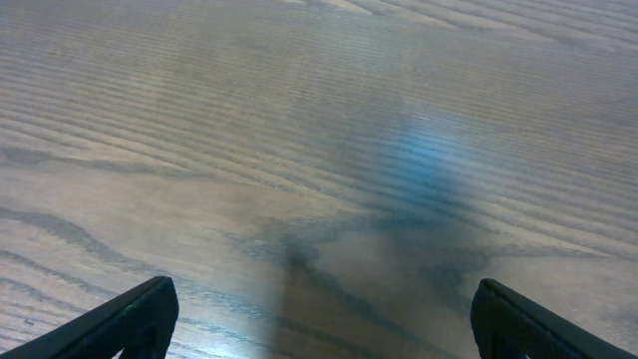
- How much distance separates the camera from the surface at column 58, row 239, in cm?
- 19.7 cm.
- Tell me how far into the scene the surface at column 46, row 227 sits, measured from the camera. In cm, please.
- 20.0 cm.
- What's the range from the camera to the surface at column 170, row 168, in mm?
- 218 mm.
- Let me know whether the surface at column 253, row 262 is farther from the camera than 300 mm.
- Nope.
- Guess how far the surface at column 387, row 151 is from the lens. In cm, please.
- 22.4 cm.
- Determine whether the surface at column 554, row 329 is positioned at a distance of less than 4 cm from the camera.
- Nope.
